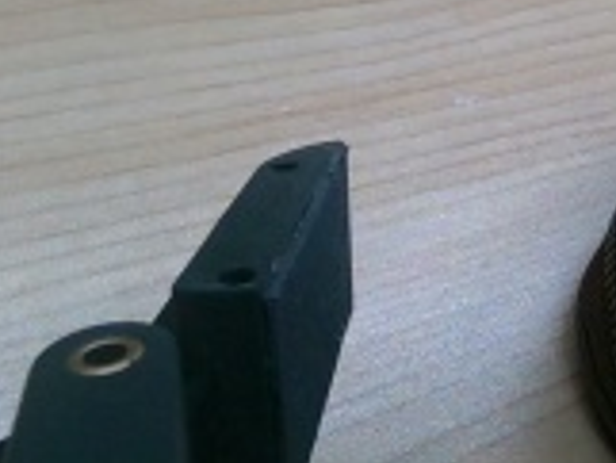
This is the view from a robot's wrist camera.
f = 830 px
> Quick check: how far is the point at (242, 151) from the point at (128, 135) in inches?
Estimated: 0.8 inches.
> distance camera the point at (403, 262)
Measure in inches.
5.8 inches from the camera.
> Which is closer: the point at (449, 330), the point at (47, 9)?
The point at (449, 330) is closer to the camera.
> How far is the point at (116, 128) from where the picture was taken in inches?
Maybe 6.3 inches.
> Please determine how far apart the point at (24, 128) and the point at (449, 330) are. Measure in inches.
My estimate is 3.3 inches.
